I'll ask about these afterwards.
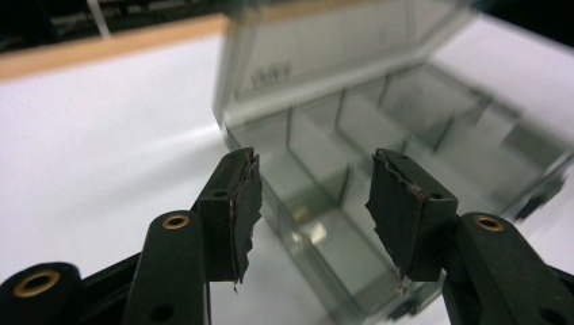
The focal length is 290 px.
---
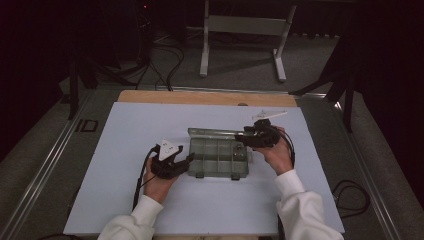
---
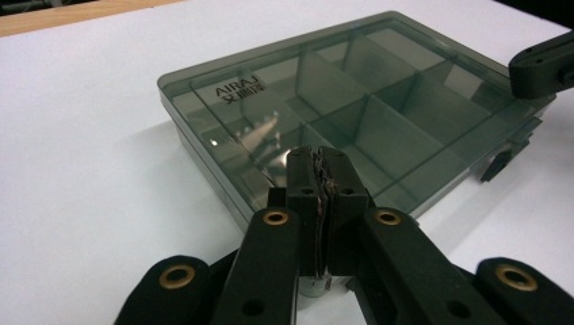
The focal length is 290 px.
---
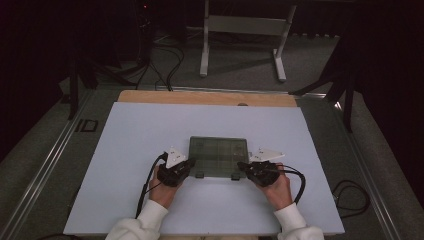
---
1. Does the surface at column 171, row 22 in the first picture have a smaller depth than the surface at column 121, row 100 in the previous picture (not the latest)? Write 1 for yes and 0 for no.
0
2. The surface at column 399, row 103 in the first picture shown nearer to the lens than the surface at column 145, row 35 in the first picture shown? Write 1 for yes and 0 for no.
1
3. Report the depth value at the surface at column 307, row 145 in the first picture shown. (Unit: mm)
197
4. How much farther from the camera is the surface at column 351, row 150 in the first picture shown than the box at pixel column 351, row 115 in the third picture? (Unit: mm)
58
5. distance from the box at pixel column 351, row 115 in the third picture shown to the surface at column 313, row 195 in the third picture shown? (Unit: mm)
108
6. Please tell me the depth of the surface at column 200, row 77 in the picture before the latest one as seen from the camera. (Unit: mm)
172
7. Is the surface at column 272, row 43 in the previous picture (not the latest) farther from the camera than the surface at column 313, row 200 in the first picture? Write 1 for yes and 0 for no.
1
